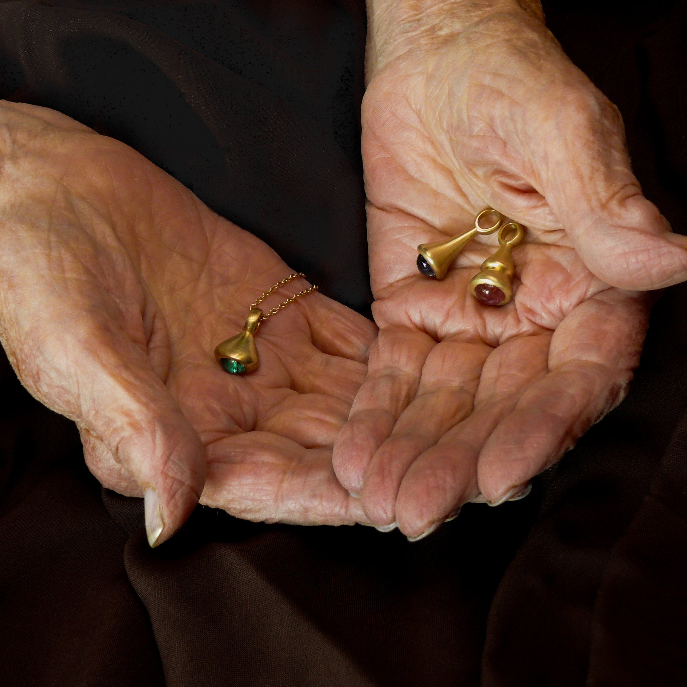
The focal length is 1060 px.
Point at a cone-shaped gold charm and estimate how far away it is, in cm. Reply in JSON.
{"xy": [453, 246], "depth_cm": 33.4}
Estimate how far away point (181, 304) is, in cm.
33.3
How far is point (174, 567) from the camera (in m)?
0.290
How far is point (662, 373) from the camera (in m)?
0.302
